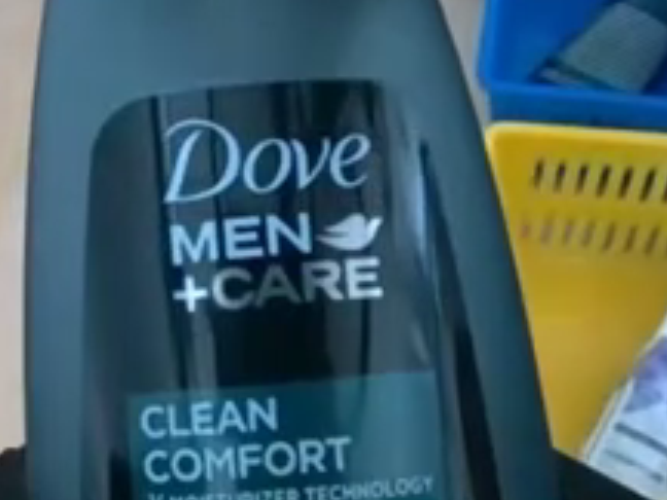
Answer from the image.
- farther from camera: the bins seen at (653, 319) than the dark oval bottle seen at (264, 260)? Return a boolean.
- true
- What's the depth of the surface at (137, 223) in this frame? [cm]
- approximately 7.4 cm
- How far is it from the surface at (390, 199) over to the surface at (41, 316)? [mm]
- approximately 29 mm
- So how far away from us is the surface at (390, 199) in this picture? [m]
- approximately 0.076 m
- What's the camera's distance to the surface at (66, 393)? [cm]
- approximately 7.5 cm
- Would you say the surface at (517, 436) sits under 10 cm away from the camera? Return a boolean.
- true
